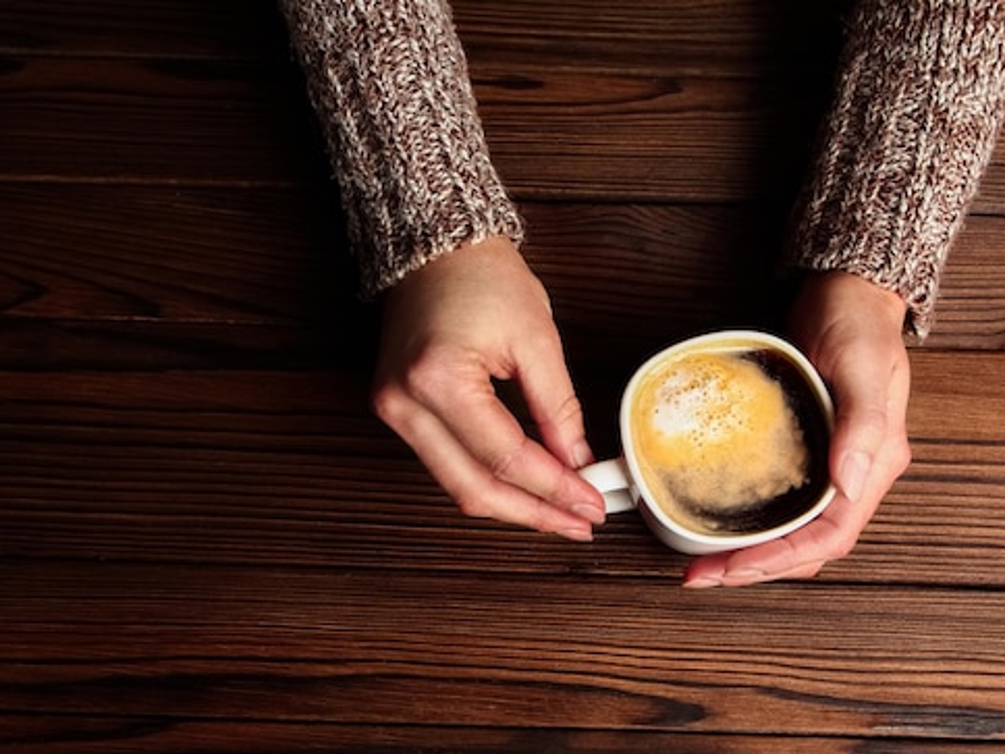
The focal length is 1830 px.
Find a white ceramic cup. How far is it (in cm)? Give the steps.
Pixel: (638, 491)
Endpoints: (609, 512), (806, 358)
Size in the image = √((806 − 609)² + (512 − 358)²) = 250 px
Real size ≈ 10.2 cm
Distance = focal length × real size ÷ size in the image = 1830 × 10.2 ÷ 250 = 74.7 cm
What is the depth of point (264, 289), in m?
0.916
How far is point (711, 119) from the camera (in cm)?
93.9
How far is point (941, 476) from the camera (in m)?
0.887
